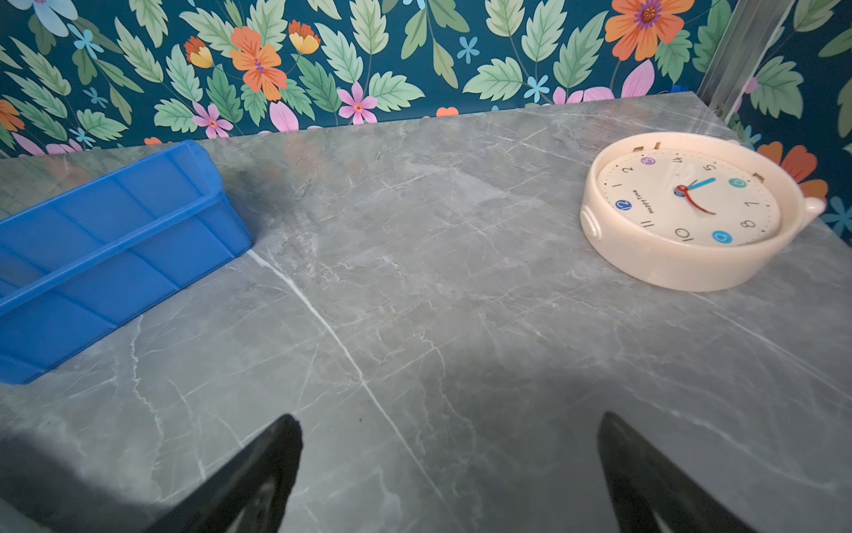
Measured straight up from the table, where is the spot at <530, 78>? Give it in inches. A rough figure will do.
It's 1 in up.

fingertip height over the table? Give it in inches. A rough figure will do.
The tips are 3 in up.

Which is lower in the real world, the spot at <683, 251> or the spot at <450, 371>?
The spot at <450, 371> is lower.

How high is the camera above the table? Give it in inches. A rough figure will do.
It's 7 in up.

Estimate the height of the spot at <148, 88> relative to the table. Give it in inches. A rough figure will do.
It's 3 in up.

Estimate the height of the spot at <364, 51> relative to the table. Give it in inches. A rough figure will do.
It's 3 in up.

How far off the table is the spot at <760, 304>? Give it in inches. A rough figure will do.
It's 0 in up.

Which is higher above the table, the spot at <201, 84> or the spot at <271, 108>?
The spot at <201, 84> is higher.

